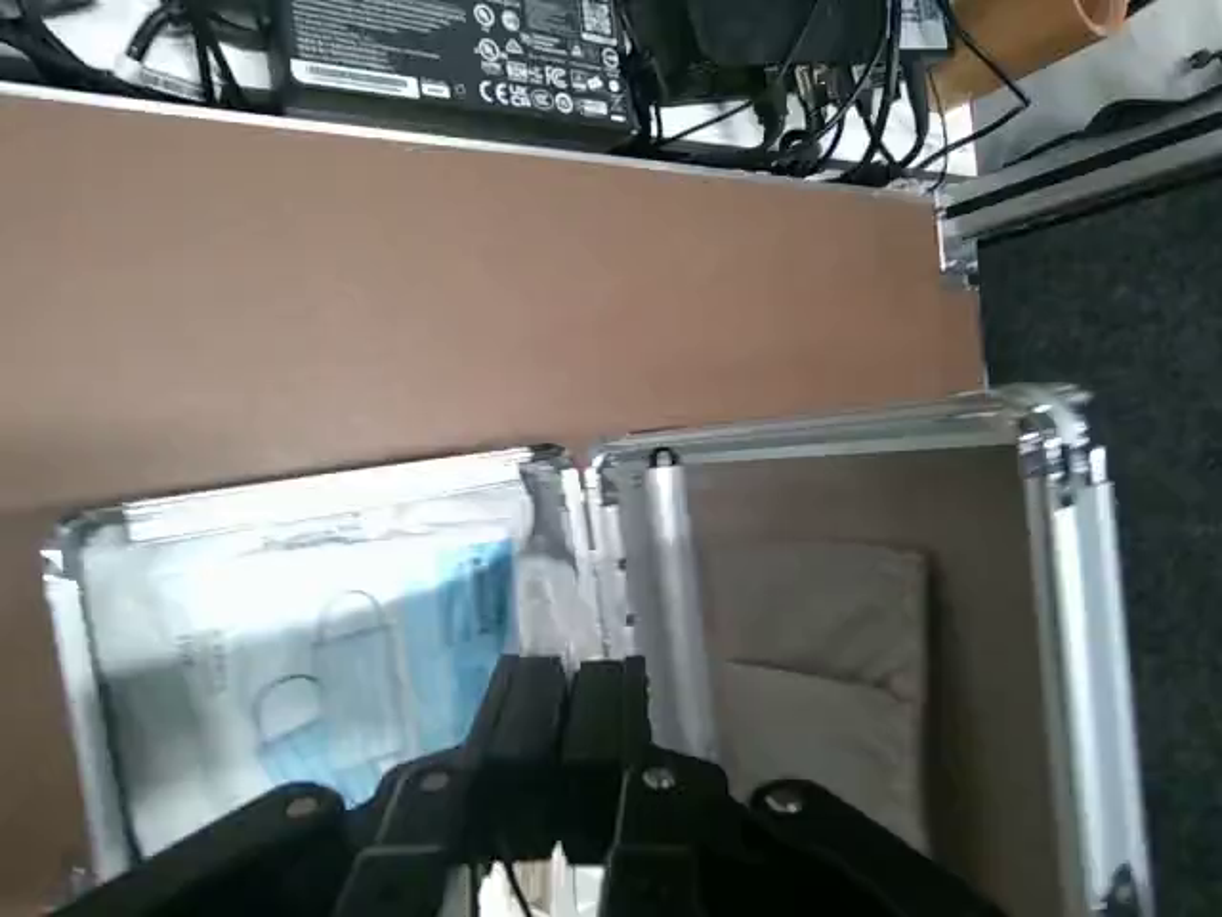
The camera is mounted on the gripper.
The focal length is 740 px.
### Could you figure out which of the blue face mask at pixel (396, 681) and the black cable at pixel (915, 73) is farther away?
I think the black cable.

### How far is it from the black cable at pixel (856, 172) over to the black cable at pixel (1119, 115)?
Approximately 18.0 cm.

